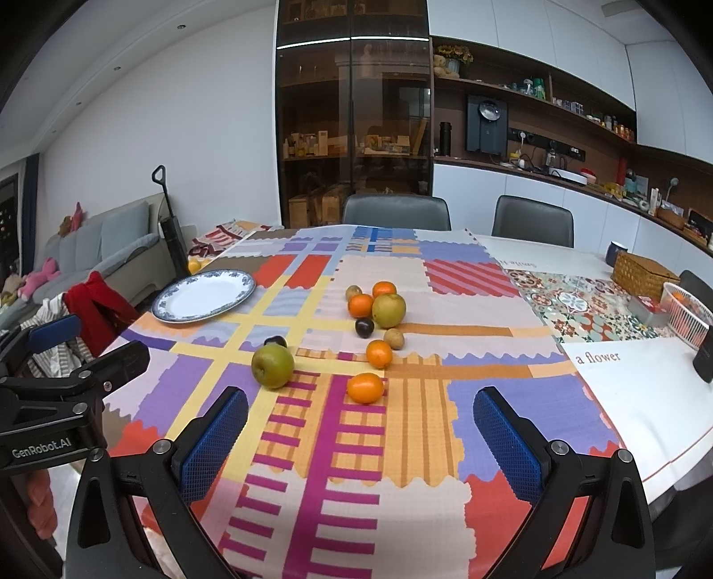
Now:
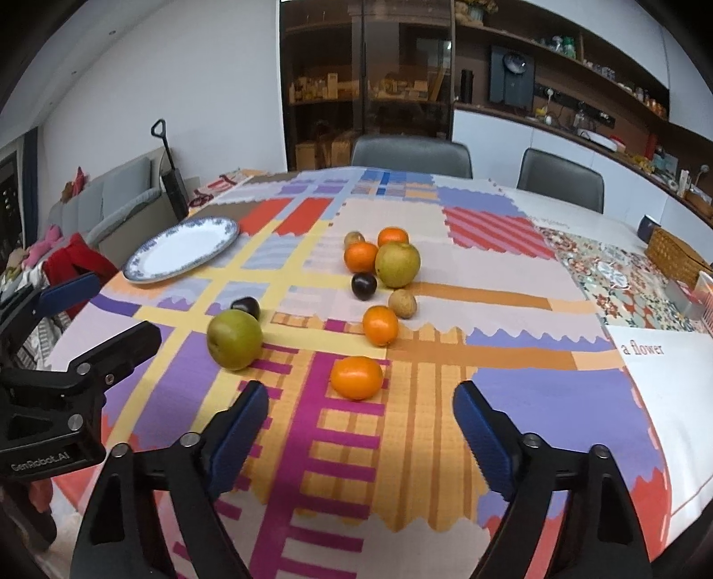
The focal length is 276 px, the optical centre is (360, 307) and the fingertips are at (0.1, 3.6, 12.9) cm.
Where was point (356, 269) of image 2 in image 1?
[357, 315]
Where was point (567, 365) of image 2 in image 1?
[524, 374]
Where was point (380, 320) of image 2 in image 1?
[379, 349]
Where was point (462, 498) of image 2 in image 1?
[446, 463]
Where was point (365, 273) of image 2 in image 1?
[364, 318]
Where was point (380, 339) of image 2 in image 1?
[380, 363]
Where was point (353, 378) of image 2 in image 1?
[364, 387]
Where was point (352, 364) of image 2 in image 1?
[363, 379]
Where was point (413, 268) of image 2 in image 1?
[401, 313]
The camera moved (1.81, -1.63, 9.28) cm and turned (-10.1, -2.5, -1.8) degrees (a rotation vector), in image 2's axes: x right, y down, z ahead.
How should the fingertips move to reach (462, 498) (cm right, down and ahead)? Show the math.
Match in image 1: (446, 463)
Lens distortion: too large to triangulate
Estimated depth ≈ 13.5 cm
Right of the camera ≈ 6.5 cm
Down from the camera ≈ 12.1 cm
Offset = (right, down, depth) − fingertips = (6.5, 12.1, 13.5) − (0.1, 3.6, 12.9) = (6.4, 8.5, 0.6) cm
Between the fingers? no
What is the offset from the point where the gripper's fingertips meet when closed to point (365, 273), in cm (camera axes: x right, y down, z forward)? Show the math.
Match in image 1: (364, 318)
Lens distortion: too large to triangulate
Estimated depth ≈ 27.9 cm
Right of the camera = (x − centre x) × depth / focal length = (365 − 360) × 27.9 / 276 = 0.5 cm
Down from the camera = (y − centre y) × depth / focal length = (273 − 307) × 27.9 / 276 = -3.4 cm
Offset = (right, down, depth) − fingertips = (0.5, -3.4, 27.9) − (0.1, 3.6, 12.9) = (0.4, -7.0, 15.0) cm
Between the fingers? no
